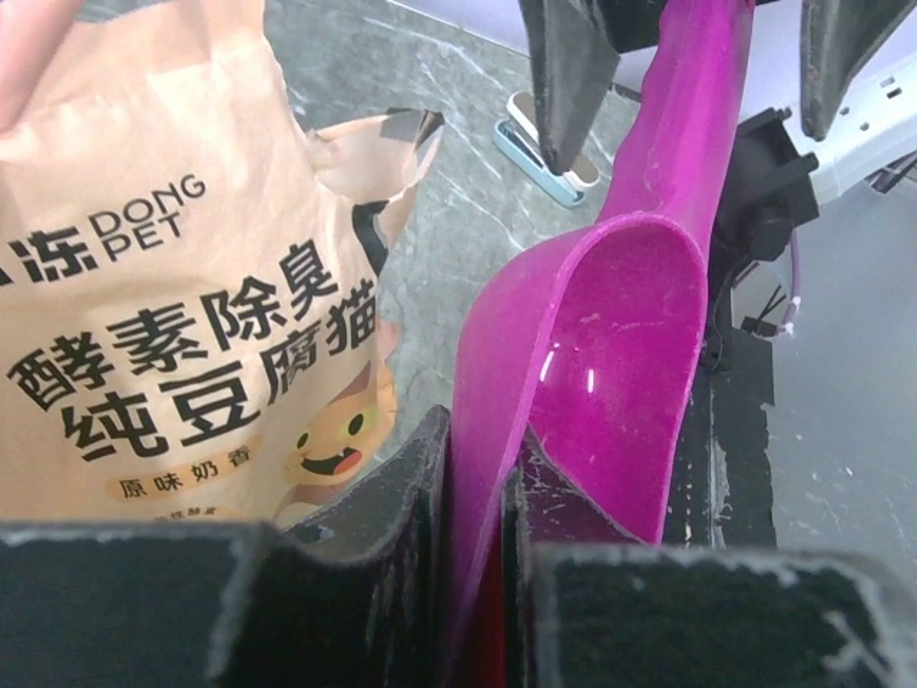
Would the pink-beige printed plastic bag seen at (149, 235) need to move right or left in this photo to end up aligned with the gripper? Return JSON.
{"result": "right"}

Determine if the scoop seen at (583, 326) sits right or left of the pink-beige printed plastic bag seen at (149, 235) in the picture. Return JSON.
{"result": "right"}

